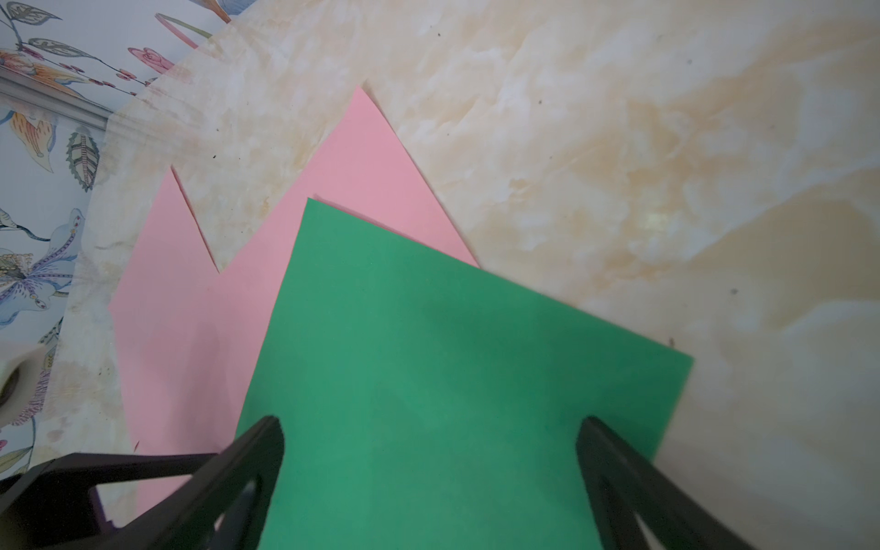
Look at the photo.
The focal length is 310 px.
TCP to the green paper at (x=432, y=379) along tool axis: 1.2in
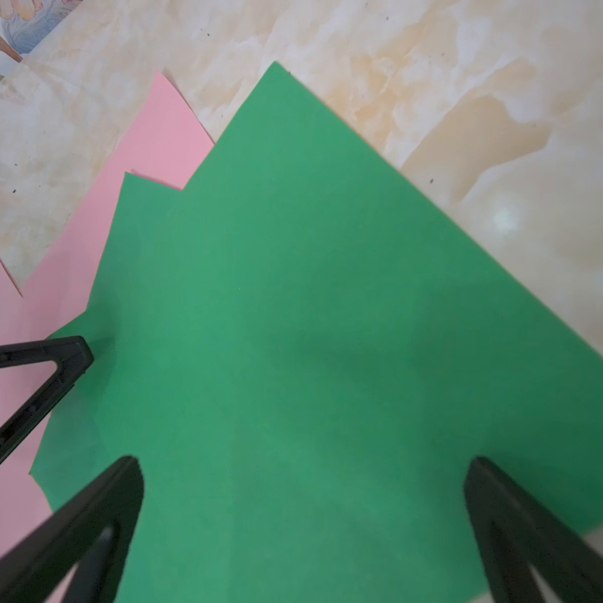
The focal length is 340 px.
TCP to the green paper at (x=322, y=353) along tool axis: 1.5in
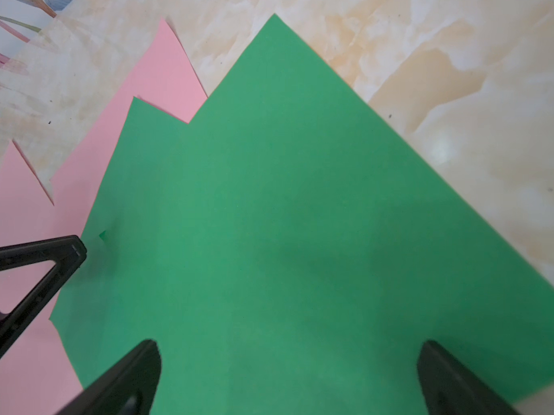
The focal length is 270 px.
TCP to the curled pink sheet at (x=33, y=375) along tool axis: 3.1in
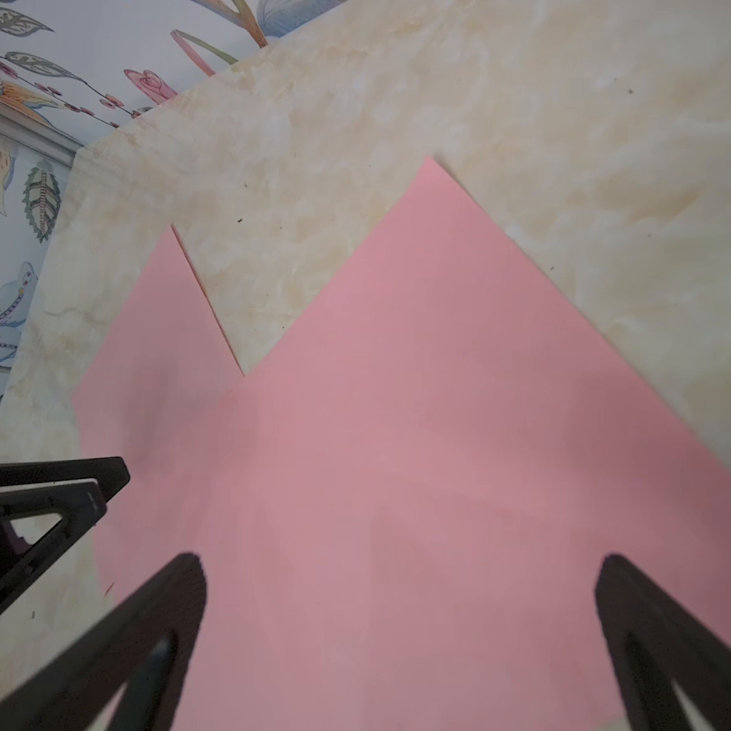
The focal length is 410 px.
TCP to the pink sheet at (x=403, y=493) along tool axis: 2.3in
